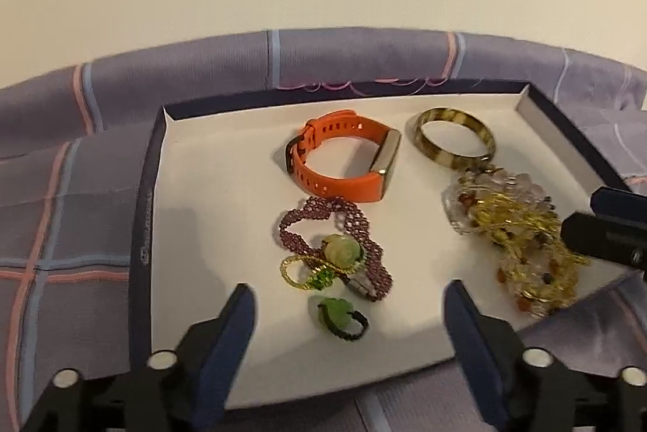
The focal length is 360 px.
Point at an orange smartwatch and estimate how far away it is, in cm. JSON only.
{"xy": [369, 187], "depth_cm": 18.9}
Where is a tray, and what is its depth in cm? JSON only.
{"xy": [217, 187], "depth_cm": 19.7}
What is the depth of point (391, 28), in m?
0.298
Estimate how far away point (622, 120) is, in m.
0.323
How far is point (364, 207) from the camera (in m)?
0.198
